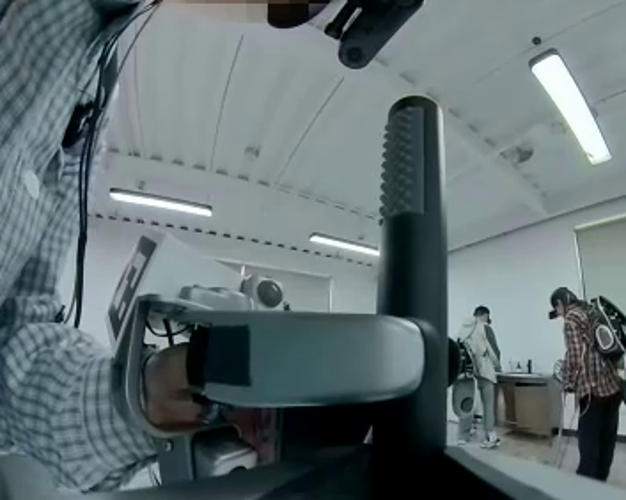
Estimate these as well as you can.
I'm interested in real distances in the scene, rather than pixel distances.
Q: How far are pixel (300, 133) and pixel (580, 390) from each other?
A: 3.29 meters.
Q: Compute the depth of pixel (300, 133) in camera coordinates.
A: 2.82 meters.
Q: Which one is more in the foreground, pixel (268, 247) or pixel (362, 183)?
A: Pixel (362, 183).
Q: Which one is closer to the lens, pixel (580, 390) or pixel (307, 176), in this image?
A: Pixel (580, 390).
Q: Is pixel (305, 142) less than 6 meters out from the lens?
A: Yes.
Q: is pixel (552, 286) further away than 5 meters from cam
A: No.
